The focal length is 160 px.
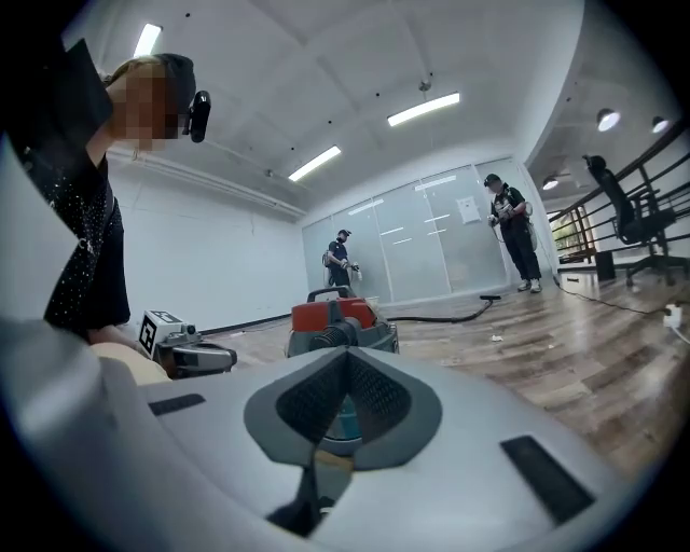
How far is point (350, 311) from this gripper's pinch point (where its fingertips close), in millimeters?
283

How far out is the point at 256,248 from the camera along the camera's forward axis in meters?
3.591

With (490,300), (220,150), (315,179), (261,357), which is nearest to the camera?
(261,357)

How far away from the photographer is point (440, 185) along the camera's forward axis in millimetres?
2776

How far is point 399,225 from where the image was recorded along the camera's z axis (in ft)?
10.577

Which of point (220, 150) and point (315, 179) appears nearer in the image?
point (220, 150)

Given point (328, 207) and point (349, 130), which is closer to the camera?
point (349, 130)

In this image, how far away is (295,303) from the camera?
4.277 meters

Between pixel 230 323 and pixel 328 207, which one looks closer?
pixel 230 323

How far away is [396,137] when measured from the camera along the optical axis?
313.3 cm

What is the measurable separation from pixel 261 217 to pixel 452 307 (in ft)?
14.836

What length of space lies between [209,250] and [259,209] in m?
1.696

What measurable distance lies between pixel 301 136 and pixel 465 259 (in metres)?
4.259

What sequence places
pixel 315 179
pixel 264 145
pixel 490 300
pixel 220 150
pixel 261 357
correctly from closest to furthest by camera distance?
1. pixel 261 357
2. pixel 490 300
3. pixel 220 150
4. pixel 264 145
5. pixel 315 179

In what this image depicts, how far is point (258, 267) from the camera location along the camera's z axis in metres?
3.567

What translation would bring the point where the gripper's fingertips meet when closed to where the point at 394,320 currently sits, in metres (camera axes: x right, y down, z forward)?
(0.576, 0.548, 1.813)

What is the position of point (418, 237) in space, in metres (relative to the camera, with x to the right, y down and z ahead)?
(1.397, -0.676, 3.023)

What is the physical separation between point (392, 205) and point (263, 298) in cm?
359.7

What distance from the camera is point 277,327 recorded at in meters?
2.633

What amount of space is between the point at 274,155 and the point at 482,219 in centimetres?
477.0

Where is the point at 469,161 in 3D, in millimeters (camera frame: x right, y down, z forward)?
(2445, -2231, 2439)

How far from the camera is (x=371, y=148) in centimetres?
339.5

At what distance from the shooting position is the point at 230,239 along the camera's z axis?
3090 mm

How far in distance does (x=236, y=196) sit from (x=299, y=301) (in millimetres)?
3151

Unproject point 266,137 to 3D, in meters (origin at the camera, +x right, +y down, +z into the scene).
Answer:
(-1.801, -2.994, 2.785)

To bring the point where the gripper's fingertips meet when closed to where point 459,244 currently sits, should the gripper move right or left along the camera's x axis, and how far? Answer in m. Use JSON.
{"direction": "right", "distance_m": 2.067}

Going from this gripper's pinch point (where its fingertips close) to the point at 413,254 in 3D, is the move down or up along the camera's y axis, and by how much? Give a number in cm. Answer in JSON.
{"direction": "up", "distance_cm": 39.0}
